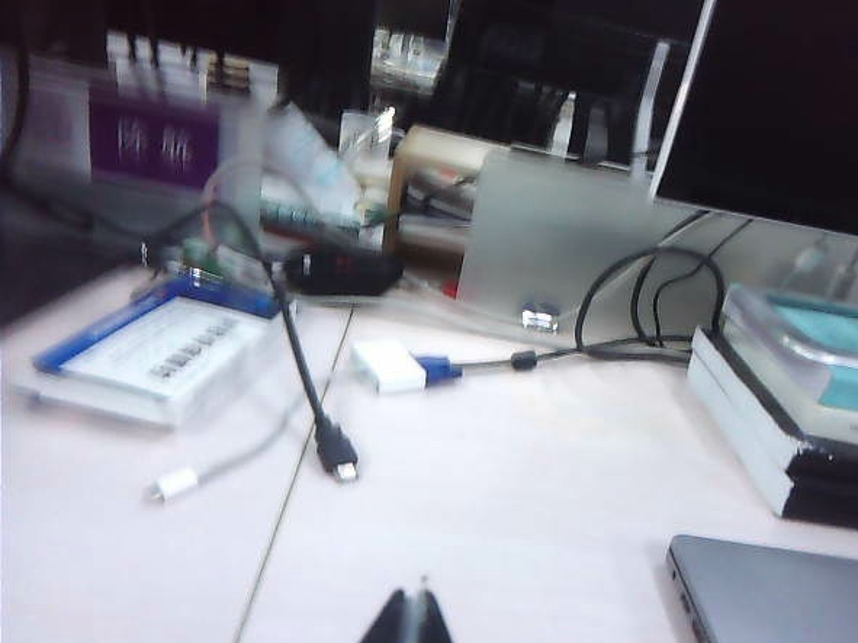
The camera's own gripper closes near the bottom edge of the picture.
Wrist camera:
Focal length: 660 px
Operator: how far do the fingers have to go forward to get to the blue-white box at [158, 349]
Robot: 31.8 cm
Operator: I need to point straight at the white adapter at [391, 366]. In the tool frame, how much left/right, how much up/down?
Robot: left by 6.0 cm, down by 17.5 cm
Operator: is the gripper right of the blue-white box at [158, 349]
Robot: yes
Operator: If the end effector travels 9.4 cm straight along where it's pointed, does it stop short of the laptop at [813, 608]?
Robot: yes
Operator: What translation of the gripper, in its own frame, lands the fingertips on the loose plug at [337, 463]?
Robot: left by 7.5 cm, down by 16.8 cm, forward by 24.2 cm
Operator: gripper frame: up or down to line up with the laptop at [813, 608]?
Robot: down
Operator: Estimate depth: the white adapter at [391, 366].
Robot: 50.2 cm
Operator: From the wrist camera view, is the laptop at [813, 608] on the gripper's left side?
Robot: no
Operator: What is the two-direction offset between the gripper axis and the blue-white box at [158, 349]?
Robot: left by 20.5 cm, down by 13.3 cm
